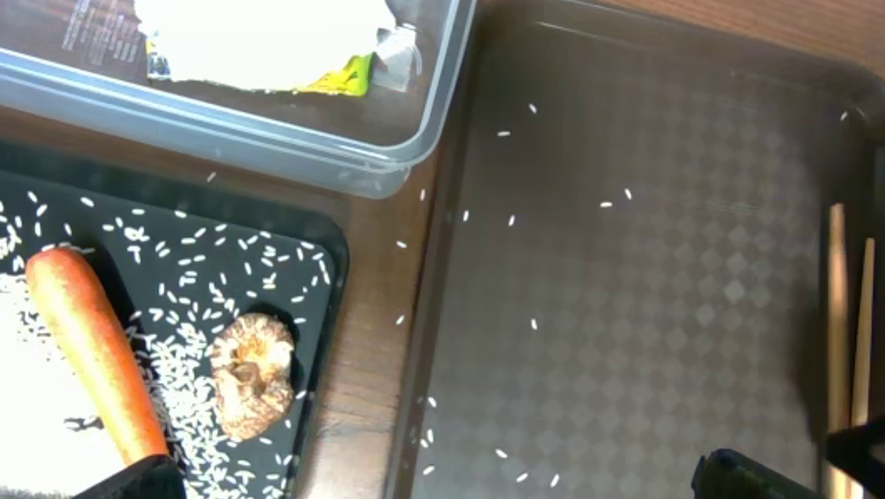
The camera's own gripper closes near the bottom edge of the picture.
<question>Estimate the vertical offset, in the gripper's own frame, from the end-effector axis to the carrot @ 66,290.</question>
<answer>4.6 centimetres down</answer>
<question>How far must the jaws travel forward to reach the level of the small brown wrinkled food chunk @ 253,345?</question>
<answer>~16.9 centimetres</answer>
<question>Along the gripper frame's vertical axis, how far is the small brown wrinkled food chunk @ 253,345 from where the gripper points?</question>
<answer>7.9 centimetres down</answer>
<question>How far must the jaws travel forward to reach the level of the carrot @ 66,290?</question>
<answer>~16.7 centimetres</answer>
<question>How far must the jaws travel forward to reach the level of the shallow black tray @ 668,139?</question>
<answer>~27.7 centimetres</answer>
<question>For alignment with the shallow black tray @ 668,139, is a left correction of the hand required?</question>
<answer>no</answer>
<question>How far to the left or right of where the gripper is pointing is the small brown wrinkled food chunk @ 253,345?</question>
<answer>9.7 centimetres left</answer>
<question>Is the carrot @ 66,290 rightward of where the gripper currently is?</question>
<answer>no</answer>
